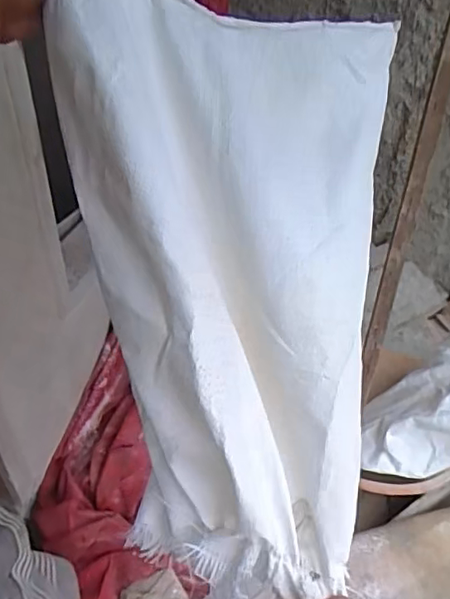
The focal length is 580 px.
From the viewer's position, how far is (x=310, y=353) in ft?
1.707

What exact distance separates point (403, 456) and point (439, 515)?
15.0 centimetres

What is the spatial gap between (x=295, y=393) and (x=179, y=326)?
123 millimetres

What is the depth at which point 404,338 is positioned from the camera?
1569 millimetres

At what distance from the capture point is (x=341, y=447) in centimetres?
53.1

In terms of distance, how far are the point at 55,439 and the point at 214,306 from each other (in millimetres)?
904

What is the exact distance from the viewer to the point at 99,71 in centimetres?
51.0

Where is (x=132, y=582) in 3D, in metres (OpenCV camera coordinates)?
(-0.196, 0.600, 1.197)

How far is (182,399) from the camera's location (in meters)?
0.529

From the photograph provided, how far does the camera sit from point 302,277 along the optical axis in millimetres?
524

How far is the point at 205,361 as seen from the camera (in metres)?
0.501

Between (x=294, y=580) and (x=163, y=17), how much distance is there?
54.9 centimetres

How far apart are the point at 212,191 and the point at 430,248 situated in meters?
1.152

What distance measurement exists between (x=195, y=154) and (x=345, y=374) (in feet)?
0.797

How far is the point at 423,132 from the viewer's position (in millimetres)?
838

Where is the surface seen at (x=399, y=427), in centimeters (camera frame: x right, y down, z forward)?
(34.3, 25.4, 110.9)

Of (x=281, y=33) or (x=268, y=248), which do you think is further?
(x=281, y=33)

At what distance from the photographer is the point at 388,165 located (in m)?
1.462

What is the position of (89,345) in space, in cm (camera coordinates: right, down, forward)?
(-31.2, 10.9, 134.6)
